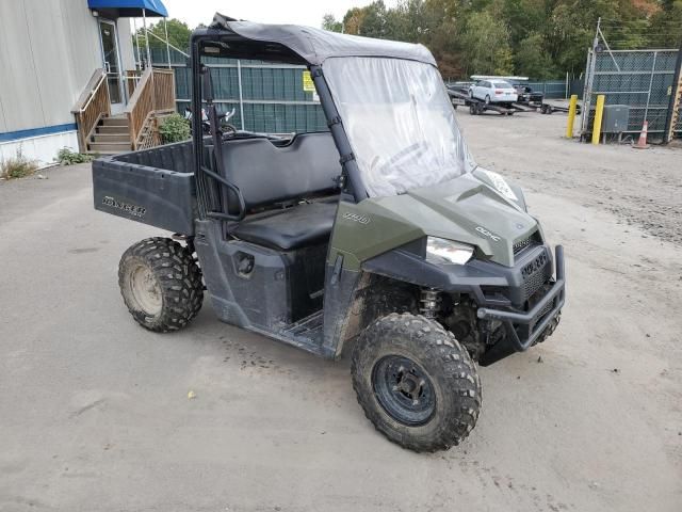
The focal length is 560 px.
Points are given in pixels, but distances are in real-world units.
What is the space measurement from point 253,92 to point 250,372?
1268 centimetres

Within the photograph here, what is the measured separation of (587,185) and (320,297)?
27.1 feet

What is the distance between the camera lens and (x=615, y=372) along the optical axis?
3.97 metres

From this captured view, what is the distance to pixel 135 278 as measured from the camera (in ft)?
14.8

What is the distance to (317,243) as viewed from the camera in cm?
376

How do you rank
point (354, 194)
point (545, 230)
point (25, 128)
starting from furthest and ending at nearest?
point (25, 128)
point (545, 230)
point (354, 194)

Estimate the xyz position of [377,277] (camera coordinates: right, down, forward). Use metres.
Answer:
(0.22, 0.13, 3.35)

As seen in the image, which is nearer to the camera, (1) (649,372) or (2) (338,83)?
(2) (338,83)

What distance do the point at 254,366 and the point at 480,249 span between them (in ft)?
6.29

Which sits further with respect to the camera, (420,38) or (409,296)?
(420,38)

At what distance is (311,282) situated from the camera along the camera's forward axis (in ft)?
12.4

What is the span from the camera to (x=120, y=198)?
4.43 m

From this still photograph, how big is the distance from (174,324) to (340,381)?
144 cm

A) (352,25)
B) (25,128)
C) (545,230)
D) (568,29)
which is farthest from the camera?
(352,25)

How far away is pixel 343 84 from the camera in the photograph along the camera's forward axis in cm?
326

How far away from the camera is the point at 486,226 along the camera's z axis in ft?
10.1

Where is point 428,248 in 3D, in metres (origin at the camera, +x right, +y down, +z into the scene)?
(0.46, -0.04, 2.95)

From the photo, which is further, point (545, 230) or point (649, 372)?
point (545, 230)

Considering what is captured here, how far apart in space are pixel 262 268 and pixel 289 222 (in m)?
0.51

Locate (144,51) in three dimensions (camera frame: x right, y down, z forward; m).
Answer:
(-6.72, -6.97, 19.28)

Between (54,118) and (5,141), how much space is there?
1867 mm

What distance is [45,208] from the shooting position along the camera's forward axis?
28.5ft

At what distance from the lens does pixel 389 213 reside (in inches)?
118
